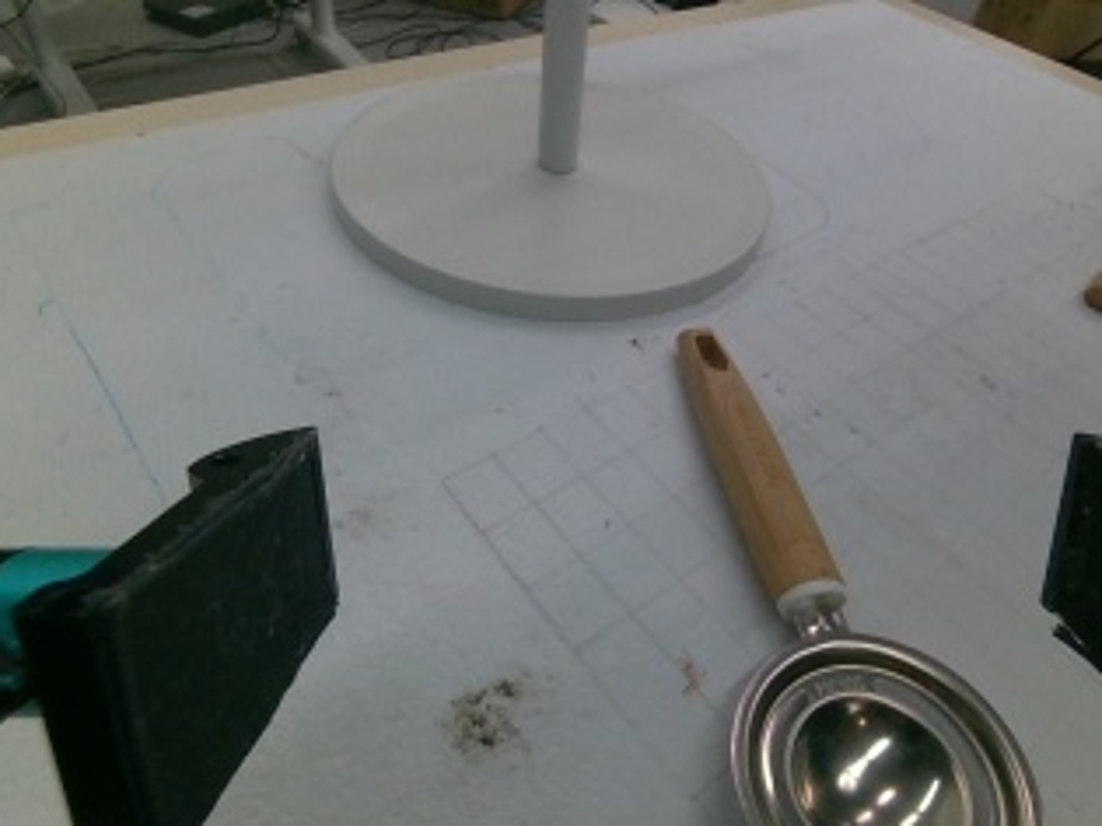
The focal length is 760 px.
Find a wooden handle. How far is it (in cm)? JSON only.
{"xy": [785, 544], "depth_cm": 21.9}
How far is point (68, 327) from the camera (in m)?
0.270
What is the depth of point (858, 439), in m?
0.279
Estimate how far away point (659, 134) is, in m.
0.402
